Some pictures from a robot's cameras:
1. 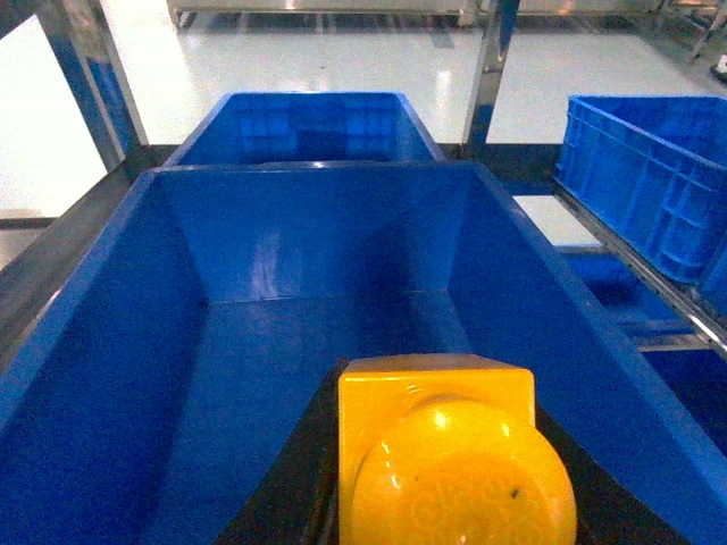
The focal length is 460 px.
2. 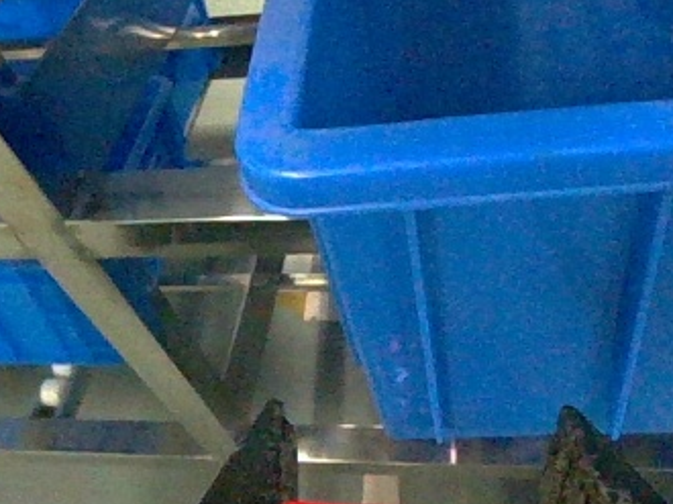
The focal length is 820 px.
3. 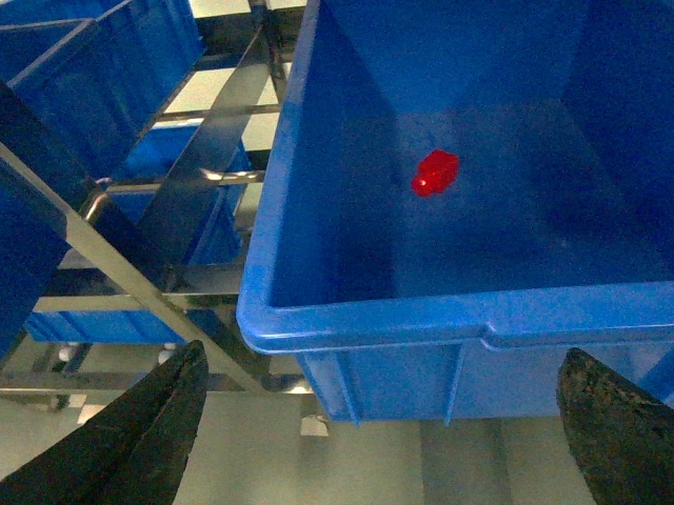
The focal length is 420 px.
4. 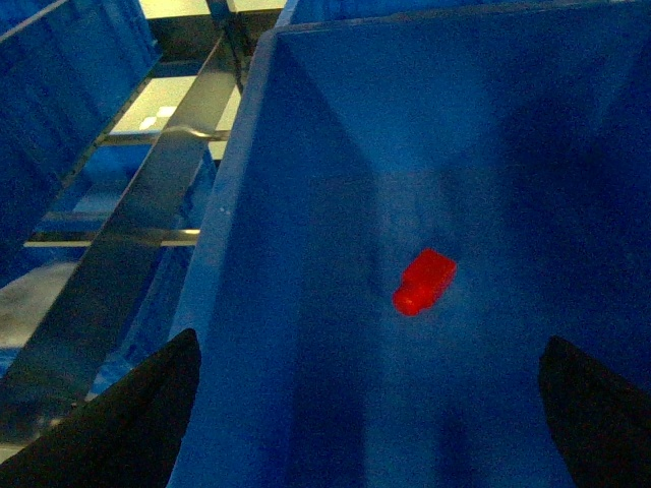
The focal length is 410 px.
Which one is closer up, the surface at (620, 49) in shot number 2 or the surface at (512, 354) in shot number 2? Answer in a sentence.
The surface at (512, 354) in shot number 2 is in front.
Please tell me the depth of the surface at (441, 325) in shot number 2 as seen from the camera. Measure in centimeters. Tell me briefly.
Depth: 27.0 cm.
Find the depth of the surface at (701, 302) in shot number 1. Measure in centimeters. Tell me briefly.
Somewhere near 61.7 cm.
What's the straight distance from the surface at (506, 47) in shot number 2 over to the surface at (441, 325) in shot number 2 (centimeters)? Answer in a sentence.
I'd say 30.4 cm.
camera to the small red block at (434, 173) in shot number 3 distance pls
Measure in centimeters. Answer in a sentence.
It's 49.3 cm away.
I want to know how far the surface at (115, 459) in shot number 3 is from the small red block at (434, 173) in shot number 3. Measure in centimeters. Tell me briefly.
Around 47.0 cm, point to point.
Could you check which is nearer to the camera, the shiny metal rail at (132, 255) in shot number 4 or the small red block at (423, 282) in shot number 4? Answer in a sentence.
The small red block is closest.
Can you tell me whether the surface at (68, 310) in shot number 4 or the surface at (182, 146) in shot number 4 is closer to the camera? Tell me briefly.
Closer: the surface at (68, 310) in shot number 4
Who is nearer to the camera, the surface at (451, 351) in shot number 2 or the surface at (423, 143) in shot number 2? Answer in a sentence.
It's the surface at (423, 143) in shot number 2.
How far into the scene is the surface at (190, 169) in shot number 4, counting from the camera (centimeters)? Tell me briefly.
61.0 cm from the camera.
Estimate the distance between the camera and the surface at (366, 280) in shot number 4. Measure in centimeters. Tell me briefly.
Roughly 39.6 cm.
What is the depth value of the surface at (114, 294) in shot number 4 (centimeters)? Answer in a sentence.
It's 42.2 cm away.
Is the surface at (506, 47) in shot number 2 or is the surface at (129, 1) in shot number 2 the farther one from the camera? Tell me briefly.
The surface at (129, 1) in shot number 2, by depth.
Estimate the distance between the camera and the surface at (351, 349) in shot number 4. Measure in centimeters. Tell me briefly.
Looks like 35.5 cm.
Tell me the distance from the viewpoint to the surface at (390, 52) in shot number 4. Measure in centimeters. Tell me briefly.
Roughly 37.4 cm.
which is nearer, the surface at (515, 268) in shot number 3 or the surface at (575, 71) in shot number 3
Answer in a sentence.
I'd say the surface at (515, 268) in shot number 3.
